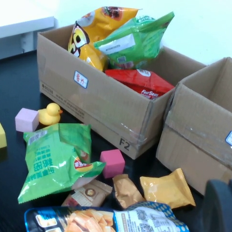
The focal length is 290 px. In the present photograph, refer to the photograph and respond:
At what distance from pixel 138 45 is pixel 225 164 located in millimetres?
248

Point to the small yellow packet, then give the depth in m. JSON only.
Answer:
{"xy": [167, 189], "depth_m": 0.523}

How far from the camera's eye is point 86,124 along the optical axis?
0.604 meters

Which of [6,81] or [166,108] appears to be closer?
[166,108]

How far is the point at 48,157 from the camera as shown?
1.498 ft

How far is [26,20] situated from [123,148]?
561 millimetres

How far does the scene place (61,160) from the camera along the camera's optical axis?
0.448 meters

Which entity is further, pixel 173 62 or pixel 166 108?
pixel 173 62

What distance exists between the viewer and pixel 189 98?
482 mm

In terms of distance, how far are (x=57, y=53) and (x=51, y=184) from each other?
0.278 metres

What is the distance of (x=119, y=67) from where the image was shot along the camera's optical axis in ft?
1.828

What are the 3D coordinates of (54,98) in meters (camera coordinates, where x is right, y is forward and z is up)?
(-0.145, 0.685, 0.041)

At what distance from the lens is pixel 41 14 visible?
0.966 m

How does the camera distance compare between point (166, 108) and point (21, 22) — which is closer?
point (166, 108)

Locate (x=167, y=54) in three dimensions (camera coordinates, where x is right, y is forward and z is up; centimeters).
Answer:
(11.8, 68.1, 14.1)

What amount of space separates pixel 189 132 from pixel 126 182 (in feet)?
0.460

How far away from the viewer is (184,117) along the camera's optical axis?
0.504 meters

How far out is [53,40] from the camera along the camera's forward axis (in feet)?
2.198
